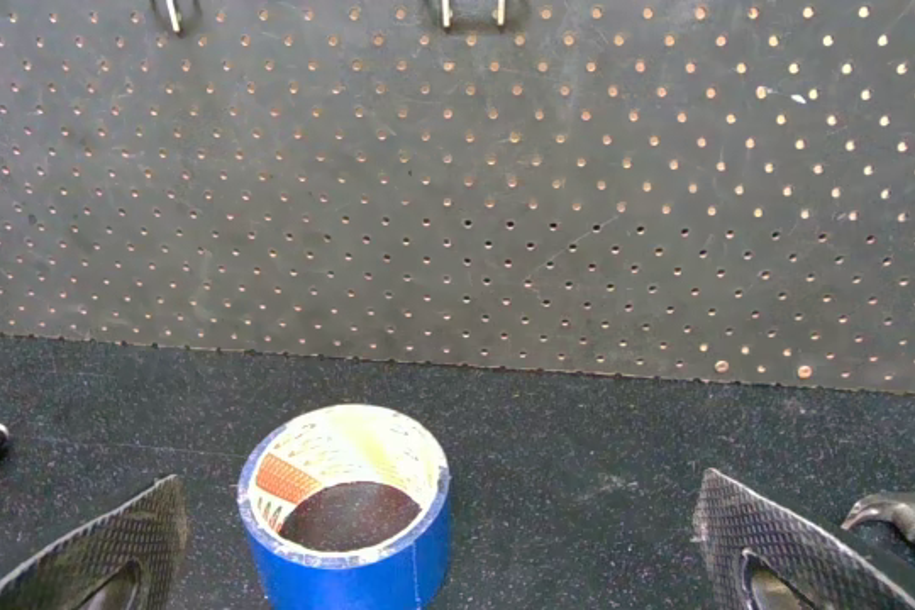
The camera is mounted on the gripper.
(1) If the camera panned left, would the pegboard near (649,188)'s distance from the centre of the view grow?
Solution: yes
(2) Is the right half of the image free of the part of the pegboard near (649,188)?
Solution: no
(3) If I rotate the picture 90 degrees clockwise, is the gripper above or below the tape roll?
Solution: below
